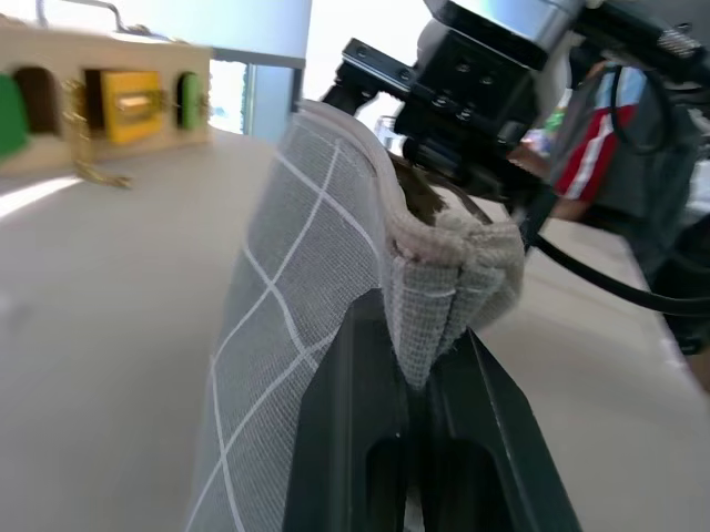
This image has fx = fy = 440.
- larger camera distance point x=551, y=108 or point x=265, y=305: point x=551, y=108
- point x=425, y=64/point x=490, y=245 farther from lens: point x=425, y=64
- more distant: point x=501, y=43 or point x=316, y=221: point x=501, y=43
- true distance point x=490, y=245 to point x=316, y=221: 2.8 inches
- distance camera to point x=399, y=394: 2.4 inches
